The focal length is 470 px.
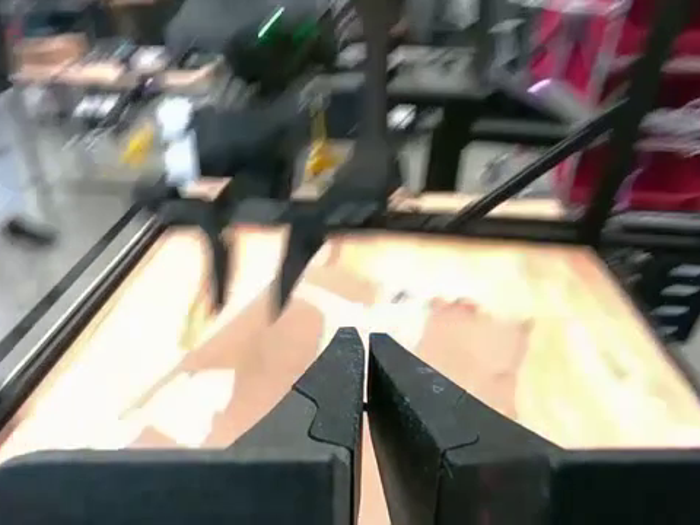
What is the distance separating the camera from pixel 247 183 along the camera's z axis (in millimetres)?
337

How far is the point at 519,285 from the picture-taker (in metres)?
0.72

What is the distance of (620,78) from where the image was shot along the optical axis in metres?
2.03

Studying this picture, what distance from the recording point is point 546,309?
67.3 cm

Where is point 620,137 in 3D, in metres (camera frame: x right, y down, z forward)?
(0.399, -0.185, 0.723)

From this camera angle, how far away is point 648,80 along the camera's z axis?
0.68m

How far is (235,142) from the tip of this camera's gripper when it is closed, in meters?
0.25

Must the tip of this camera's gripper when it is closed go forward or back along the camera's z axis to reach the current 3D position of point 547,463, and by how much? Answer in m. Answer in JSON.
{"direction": "back", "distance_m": 0.072}

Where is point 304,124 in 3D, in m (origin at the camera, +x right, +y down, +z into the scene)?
(-0.032, -0.094, 0.321)

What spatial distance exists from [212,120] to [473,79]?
110.1cm

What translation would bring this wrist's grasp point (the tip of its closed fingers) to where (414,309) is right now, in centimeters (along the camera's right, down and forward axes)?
(5.6, 2.4, 33.4)

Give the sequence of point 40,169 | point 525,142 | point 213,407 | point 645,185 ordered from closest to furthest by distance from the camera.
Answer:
point 213,407, point 525,142, point 645,185, point 40,169

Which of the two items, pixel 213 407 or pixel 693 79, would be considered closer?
pixel 213 407

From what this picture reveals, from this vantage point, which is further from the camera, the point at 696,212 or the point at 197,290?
the point at 696,212

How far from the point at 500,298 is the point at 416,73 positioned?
0.82m

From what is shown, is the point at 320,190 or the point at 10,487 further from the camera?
the point at 320,190

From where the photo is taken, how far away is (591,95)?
213.9 cm

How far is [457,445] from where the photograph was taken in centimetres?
5.9

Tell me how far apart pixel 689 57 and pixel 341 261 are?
199.6cm

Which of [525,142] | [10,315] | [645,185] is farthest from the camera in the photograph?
[645,185]

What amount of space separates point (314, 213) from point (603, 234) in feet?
2.13

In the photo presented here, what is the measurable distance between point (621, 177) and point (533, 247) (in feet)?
0.55

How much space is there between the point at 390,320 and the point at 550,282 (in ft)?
1.32

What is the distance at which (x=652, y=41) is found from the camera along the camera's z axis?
0.65 meters

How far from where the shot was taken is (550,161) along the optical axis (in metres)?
0.75

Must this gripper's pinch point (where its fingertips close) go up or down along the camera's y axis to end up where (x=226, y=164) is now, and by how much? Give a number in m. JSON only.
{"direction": "up", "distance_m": 0.090}

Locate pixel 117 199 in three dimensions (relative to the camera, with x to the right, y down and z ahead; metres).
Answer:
(-1.428, -0.389, 2.804)
